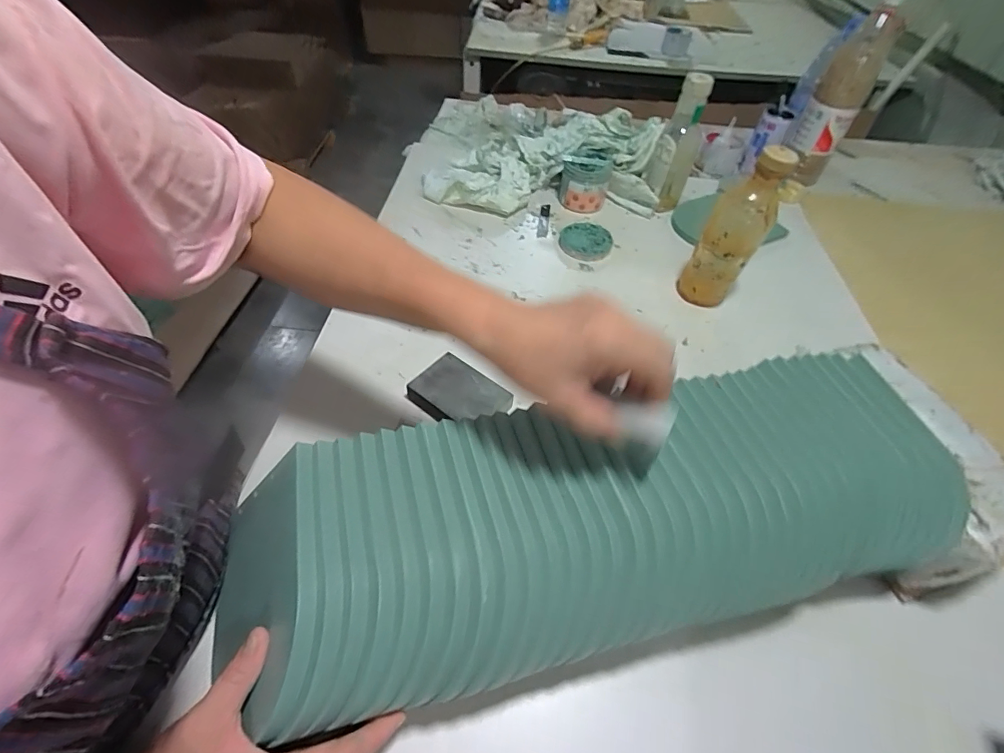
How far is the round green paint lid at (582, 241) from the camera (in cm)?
71.7
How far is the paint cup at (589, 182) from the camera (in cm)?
77.8
